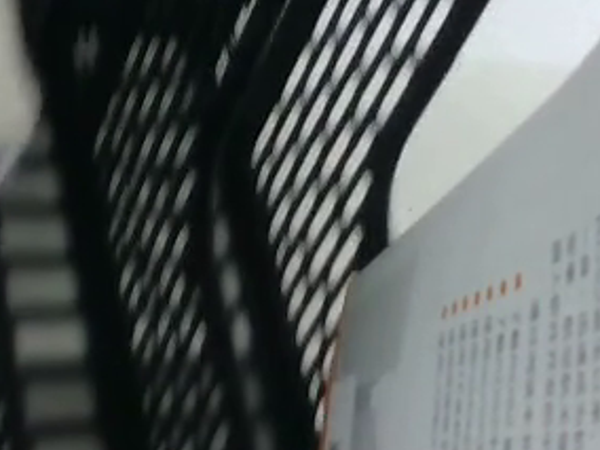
The z-distance from the camera to pixel 151,328 is 559 mm.
From the look of it, pixel 225,425 is 549 mm from the camera.
The vector from pixel 144,153 to pixel 81,372 has a length of 114 mm.
Looking at pixel 20,427 and pixel 144,153, the camera sits closer to pixel 20,427.
